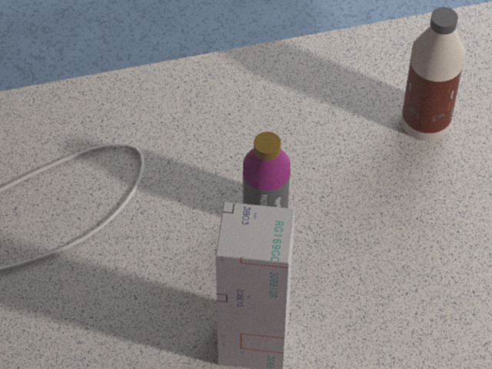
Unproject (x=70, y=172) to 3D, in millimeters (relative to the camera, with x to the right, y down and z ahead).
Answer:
(-209, -14, 1617)

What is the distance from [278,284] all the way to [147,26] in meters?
1.46

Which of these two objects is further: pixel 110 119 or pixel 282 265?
pixel 110 119

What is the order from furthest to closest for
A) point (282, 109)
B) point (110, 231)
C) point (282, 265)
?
point (282, 109) > point (110, 231) > point (282, 265)

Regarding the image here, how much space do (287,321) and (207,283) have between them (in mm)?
111

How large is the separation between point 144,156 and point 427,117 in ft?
1.12

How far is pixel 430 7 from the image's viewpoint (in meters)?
2.73

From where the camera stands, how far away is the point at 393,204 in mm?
1591

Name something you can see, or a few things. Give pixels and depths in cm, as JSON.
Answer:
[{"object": "bottle", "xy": [433, 78], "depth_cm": 155.2}]

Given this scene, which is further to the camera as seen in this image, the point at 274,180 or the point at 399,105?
the point at 399,105

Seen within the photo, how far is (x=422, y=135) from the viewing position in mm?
1640

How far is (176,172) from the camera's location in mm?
1617

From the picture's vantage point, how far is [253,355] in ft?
4.73

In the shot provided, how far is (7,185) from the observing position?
5.247 feet

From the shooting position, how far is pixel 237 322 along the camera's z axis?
1.39 metres

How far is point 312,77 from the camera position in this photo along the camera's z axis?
5.593 feet

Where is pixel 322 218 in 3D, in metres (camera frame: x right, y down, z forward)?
(0.089, 0.040, 1.579)

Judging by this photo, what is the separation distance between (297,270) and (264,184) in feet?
0.37
